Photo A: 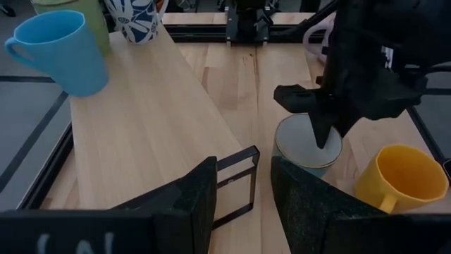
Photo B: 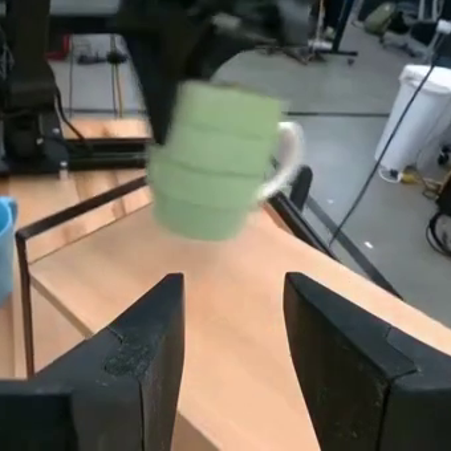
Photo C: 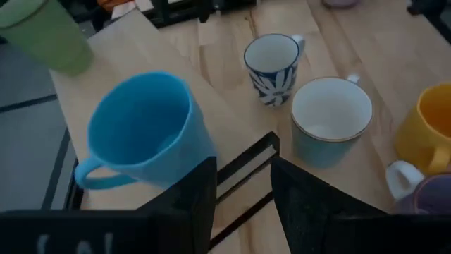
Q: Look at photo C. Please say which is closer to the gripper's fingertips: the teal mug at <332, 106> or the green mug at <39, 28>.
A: The teal mug.
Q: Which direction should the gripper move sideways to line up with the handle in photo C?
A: Right.
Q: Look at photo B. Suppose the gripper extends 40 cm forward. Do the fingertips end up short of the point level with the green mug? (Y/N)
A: N.
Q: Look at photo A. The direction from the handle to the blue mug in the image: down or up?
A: Up.
